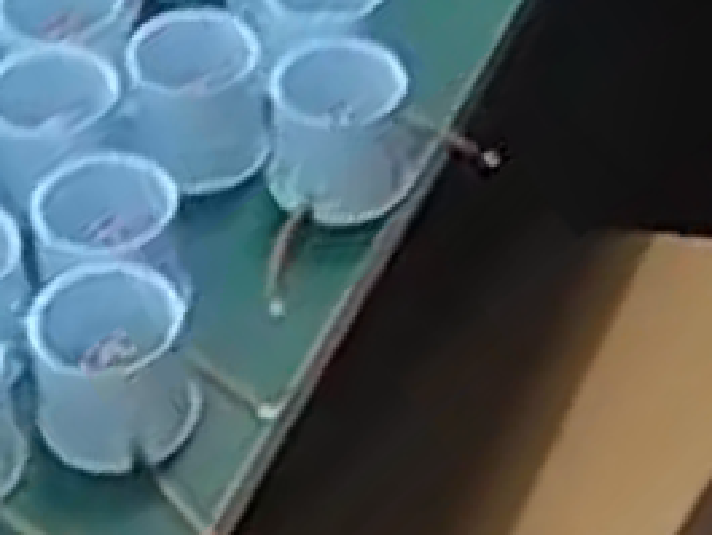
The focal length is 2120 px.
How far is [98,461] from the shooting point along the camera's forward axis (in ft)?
2.44

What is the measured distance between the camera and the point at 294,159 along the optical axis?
2.738 feet

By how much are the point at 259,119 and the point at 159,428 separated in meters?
0.15

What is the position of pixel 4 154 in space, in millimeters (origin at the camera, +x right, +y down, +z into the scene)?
(-135, -43, 816)

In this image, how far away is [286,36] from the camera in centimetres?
88.0

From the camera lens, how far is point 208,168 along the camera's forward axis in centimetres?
83.3

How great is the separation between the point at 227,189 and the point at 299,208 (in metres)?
0.03

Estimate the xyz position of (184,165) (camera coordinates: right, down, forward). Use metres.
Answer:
(-0.067, -0.040, 0.831)

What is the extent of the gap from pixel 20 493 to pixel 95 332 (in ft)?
0.20

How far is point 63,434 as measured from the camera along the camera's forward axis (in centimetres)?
74.1

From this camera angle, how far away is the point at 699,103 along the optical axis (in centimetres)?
174.8

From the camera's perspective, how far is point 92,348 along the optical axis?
2.397 feet

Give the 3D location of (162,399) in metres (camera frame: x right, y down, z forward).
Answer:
(-0.068, 0.046, 0.750)

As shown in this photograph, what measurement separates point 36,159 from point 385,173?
0.14 m

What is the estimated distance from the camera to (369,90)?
2.735 ft

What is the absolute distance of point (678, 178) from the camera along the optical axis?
1815mm
